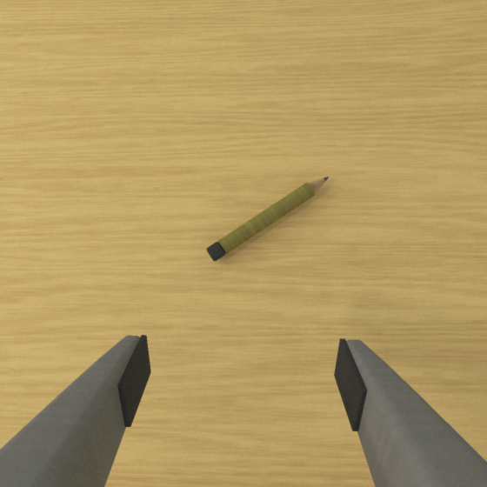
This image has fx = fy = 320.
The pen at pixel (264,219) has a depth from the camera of 0.20 m.
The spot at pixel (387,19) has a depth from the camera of 0.24 m.
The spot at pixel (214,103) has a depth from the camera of 0.23 m.
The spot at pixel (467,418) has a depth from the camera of 0.17 m.
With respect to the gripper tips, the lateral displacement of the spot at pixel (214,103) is 0.02 m to the left.
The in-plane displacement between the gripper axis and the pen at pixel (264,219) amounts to 0.01 m to the right and 0.02 m up.
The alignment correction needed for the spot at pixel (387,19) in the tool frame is 0.11 m to the right and 0.14 m up.
